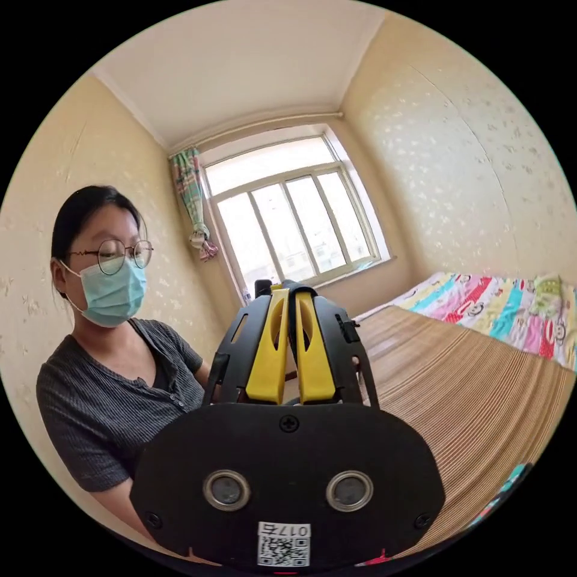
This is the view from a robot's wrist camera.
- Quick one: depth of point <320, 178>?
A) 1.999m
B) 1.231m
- A) 1.999m
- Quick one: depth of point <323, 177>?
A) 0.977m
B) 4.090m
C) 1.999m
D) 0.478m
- C) 1.999m
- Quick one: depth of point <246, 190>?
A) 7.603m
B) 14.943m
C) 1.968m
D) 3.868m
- C) 1.968m
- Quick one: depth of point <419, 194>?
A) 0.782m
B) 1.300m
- B) 1.300m
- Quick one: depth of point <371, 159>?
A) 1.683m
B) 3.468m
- A) 1.683m
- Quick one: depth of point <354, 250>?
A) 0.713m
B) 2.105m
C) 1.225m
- B) 2.105m
